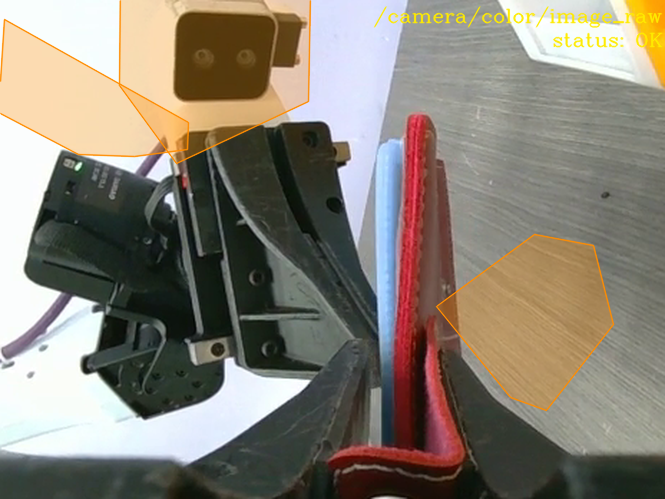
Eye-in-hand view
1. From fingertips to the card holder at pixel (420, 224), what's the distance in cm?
3.6
